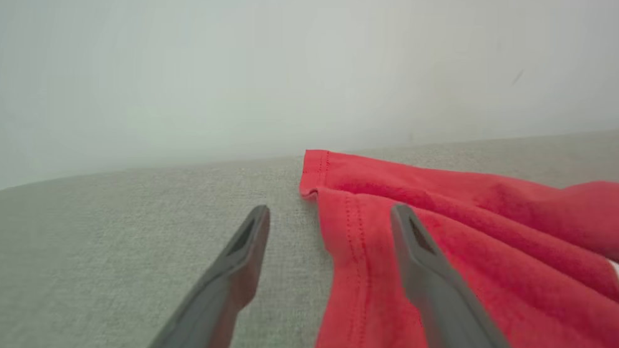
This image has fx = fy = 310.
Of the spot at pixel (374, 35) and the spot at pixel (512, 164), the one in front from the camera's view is the spot at pixel (512, 164).
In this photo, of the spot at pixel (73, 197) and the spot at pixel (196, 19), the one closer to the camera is the spot at pixel (73, 197).
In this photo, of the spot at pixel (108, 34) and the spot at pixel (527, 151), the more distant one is the spot at pixel (108, 34).
